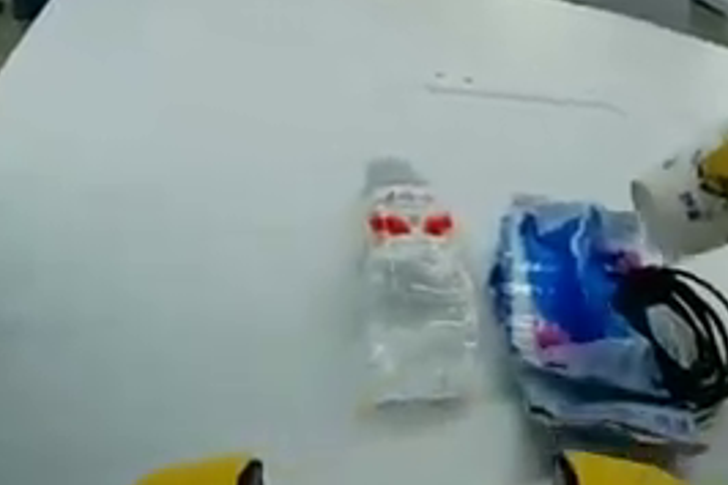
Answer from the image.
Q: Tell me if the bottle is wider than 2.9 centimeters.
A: yes
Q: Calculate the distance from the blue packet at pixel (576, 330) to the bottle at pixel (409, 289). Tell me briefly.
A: roughly 10.0 centimeters
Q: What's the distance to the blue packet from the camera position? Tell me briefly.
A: Roughly 31.3 centimeters.
